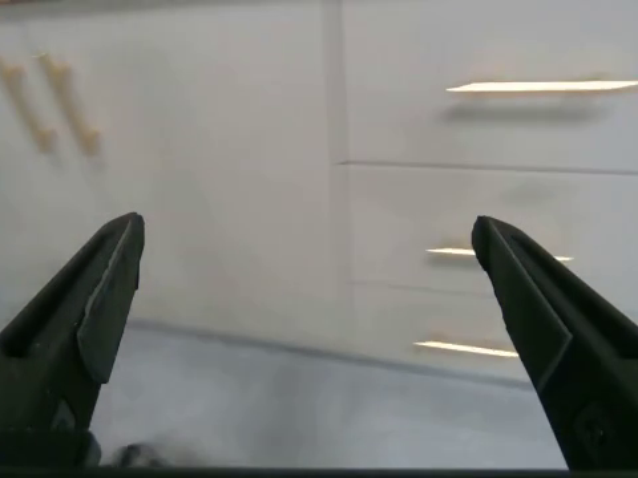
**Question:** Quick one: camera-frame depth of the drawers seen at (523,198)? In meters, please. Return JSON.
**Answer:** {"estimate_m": 0.57}

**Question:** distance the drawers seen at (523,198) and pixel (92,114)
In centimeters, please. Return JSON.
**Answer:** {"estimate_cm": 59}

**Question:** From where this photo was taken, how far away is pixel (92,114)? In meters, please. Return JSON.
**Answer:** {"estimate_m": 0.59}

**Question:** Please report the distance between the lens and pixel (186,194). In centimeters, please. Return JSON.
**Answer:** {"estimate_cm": 66}

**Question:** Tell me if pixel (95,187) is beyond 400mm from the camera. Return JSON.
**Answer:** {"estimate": true}

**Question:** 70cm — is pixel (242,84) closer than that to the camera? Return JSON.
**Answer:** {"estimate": true}

